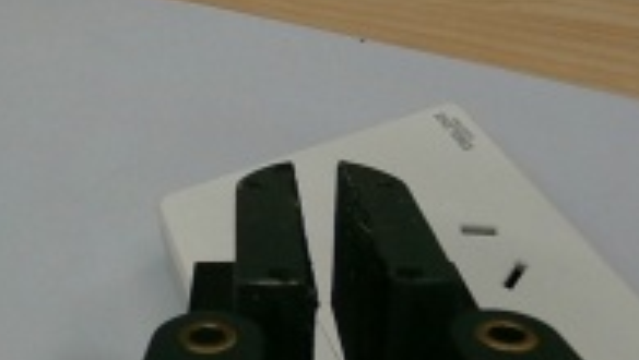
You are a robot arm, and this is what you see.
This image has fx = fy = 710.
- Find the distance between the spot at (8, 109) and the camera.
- ~0.24 metres
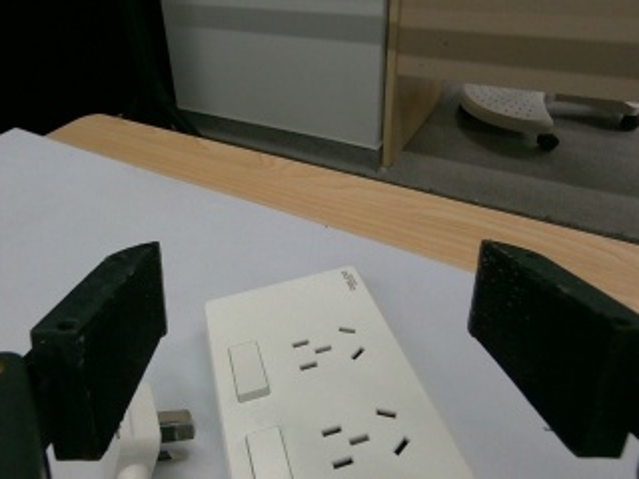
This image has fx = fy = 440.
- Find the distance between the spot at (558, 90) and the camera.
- ~1.24 metres
